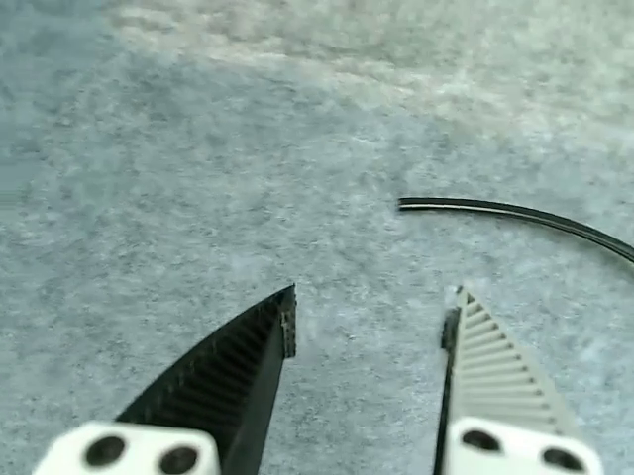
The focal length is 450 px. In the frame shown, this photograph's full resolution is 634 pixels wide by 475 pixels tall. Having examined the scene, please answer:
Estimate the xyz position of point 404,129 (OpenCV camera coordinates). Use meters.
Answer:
(0.032, -0.039, 0.161)

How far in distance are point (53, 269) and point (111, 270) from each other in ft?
0.08

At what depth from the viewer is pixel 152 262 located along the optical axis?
187 millimetres

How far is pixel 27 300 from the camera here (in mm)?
195

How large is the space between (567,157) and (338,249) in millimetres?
92

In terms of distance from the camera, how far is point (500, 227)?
0.588ft

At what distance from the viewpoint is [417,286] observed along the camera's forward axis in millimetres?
192

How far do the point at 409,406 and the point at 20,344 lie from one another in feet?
0.62

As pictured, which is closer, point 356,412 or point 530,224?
point 530,224

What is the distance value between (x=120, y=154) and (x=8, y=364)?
12.7 cm

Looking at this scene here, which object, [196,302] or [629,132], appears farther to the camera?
[196,302]

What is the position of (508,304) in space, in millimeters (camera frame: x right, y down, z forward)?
(84, 29, 197)

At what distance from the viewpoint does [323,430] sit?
23.5cm

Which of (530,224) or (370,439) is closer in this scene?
(530,224)

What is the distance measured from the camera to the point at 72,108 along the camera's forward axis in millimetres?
158

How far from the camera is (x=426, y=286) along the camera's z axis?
7.55 inches

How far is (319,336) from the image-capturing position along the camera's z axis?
0.20 metres
